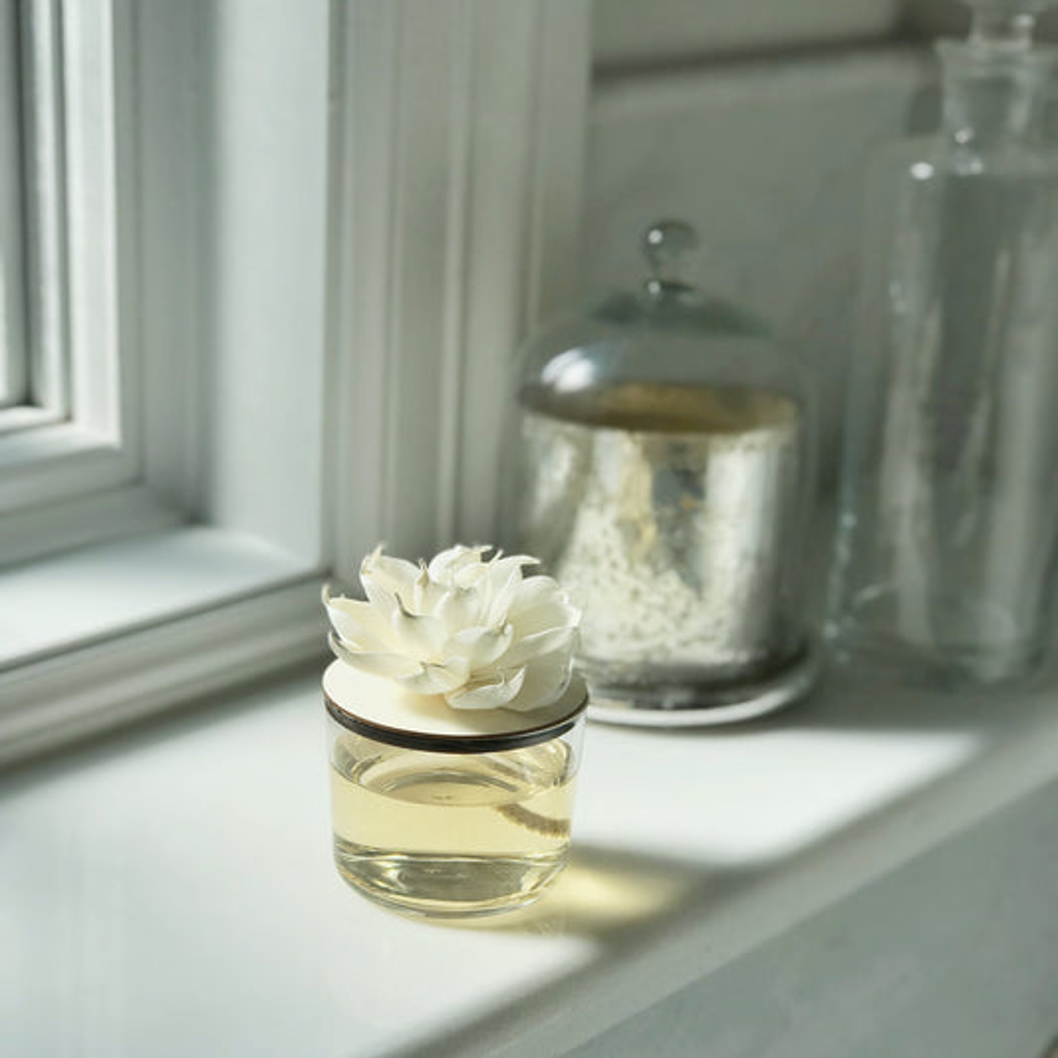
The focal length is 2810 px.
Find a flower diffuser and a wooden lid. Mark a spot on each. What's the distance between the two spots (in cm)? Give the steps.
Flower diffuser: at (451, 733), depth: about 84.0 cm
Wooden lid: at (439, 715), depth: about 85.2 cm
Difference in the image plane: about 0.6 cm
Depth difference = 85.2 - 84.0 = 1.2 cm
Total distance = sqrt(difference in the image plane^2 + depth difference^2) = sqrt(0.6^2 + 1.2^2) = 1.3 cm
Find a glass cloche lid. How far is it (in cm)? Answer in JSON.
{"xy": [667, 495], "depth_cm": 100.6}
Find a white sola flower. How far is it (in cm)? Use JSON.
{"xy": [459, 628], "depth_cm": 84.7}
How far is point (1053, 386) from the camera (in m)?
1.09
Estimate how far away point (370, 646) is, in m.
0.86
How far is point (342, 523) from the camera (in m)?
1.06
